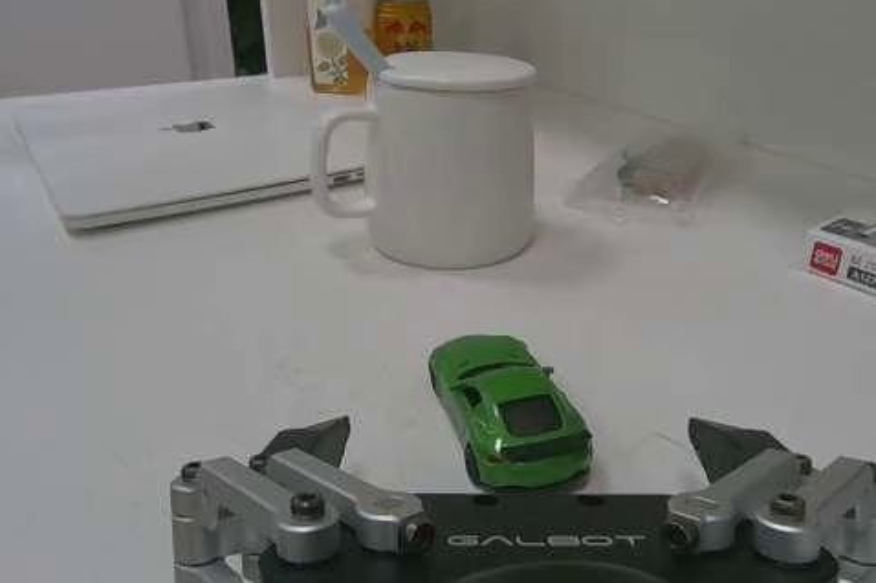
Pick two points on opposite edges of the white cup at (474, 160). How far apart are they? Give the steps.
Physical size: about 8.5 cm
Edges: (367, 160), (534, 160)
Size in the image = 534 - 367 = 167 px
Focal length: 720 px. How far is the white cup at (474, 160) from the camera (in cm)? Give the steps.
Depth = focal length * physical size / size in the image = 720 * 8.5 / 167 = 36.6 cm
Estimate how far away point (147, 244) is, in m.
0.393
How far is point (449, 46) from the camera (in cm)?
93.3
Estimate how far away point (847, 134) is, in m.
0.528
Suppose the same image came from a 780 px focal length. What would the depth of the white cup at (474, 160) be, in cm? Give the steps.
Depth = focal length * physical size / size in the image = 780 * 8.5 / 167 = 39.7 cm
